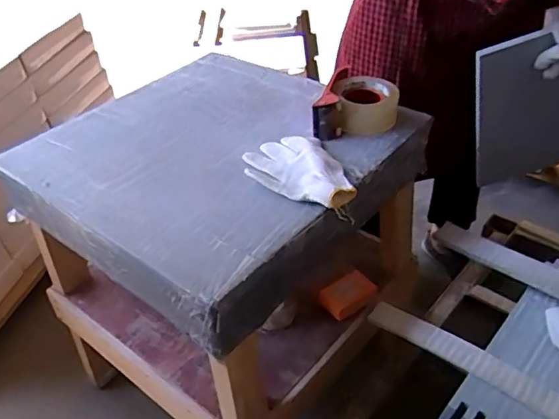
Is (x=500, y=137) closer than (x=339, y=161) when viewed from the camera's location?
No

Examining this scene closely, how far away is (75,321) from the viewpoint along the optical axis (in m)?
0.987

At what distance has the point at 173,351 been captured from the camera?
34.13 inches

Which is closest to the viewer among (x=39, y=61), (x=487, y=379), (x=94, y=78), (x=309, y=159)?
(x=487, y=379)

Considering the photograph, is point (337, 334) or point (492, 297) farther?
point (492, 297)

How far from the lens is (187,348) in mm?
876

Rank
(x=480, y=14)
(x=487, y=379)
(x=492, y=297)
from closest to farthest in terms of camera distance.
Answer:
(x=487, y=379), (x=480, y=14), (x=492, y=297)

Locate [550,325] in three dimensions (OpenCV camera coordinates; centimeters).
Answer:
(35.2, 15.2, 67.4)

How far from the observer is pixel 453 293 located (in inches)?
47.45

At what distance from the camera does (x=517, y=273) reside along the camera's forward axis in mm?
769

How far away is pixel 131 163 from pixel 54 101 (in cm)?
82.2

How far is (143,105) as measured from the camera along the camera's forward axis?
3.128 ft

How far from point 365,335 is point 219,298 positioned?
1.514 ft

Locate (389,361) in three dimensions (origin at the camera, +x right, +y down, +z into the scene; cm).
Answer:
(22.2, 30.8, 104.5)

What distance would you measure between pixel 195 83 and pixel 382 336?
628 millimetres

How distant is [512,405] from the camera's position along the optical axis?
2.014 ft

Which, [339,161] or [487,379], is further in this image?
[339,161]

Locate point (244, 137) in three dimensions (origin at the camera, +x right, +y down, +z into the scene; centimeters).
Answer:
(-5.5, -11.5, 84.3)

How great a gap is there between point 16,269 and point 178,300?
962 mm

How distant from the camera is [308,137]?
80.8cm

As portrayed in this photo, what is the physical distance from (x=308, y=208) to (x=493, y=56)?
347 millimetres

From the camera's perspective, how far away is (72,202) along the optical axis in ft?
2.380

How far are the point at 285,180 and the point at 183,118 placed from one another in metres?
0.286
